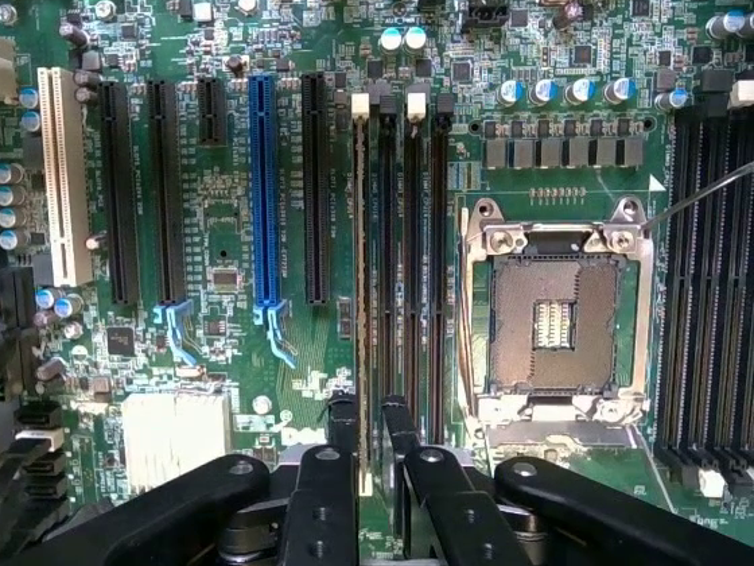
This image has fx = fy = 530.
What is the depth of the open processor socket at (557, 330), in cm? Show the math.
Actual size ≈ 8.1 cm
Edges: (557, 223), (557, 421)
Size in pixels = 421 - 223 = 198 px
Distance from the camera = focal length * actual size / size in pixels = 530 * 8.1 / 198 = 21.7 cm
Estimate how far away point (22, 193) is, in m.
0.221
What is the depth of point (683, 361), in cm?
21.0
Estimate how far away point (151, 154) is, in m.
0.214
